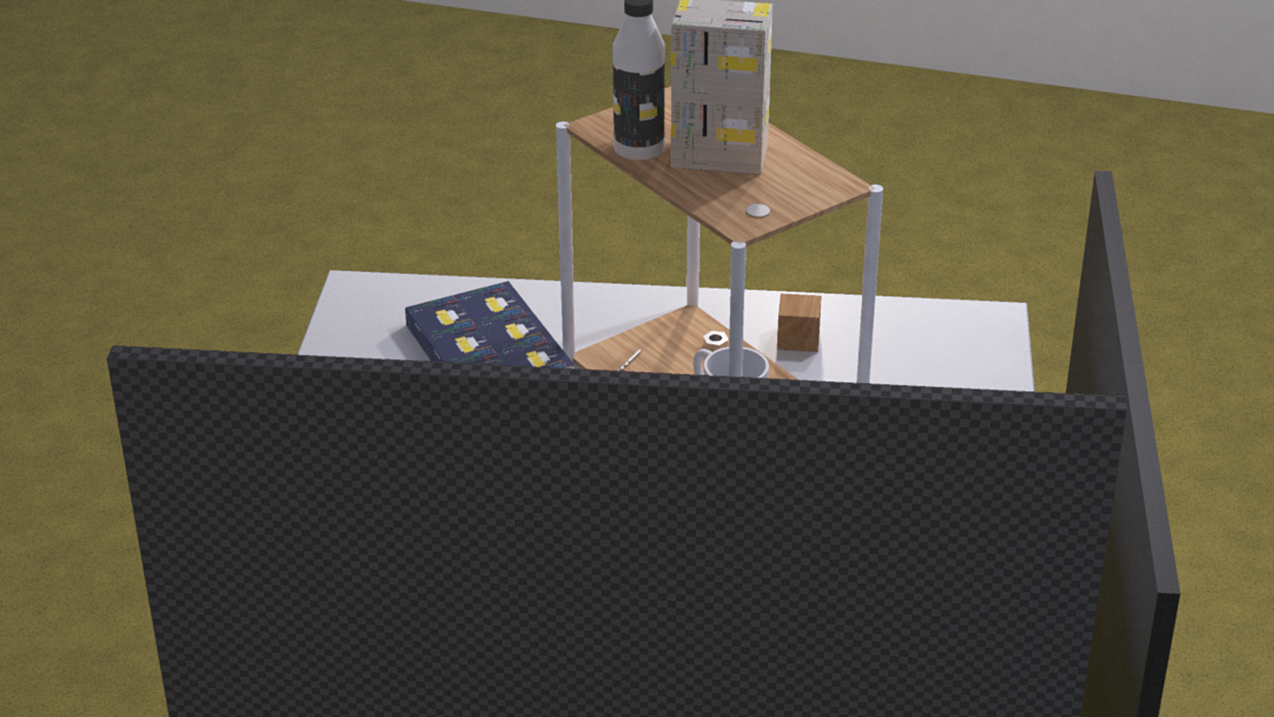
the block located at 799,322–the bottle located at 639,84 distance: 42 cm.
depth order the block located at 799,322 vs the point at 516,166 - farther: The point at 516,166.
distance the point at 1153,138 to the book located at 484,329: 249 cm.
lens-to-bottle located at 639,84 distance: 230 cm.
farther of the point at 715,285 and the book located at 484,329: The point at 715,285.
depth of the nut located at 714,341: 261 cm.
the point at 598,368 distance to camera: 257 cm.
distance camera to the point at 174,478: 201 cm.
